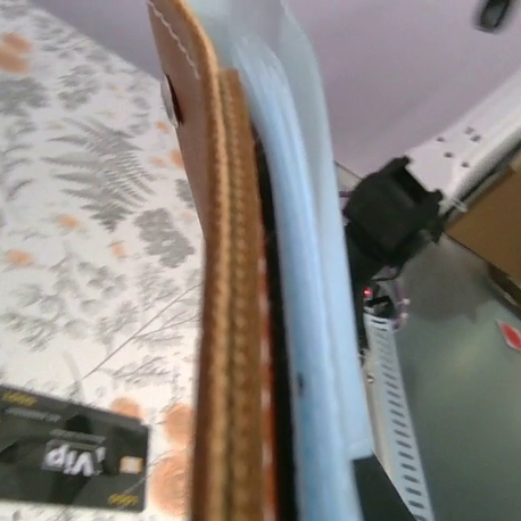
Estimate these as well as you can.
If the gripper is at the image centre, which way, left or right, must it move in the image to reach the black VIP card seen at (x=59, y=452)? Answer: left
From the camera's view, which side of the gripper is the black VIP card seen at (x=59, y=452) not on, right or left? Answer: right
